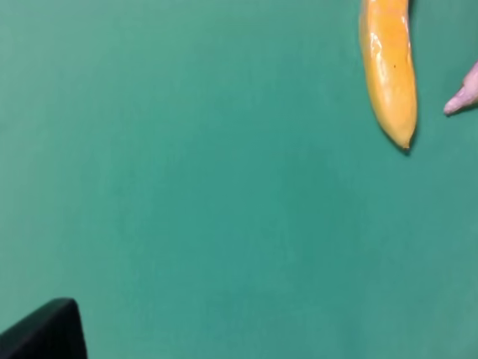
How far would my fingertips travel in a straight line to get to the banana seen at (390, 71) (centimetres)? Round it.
27
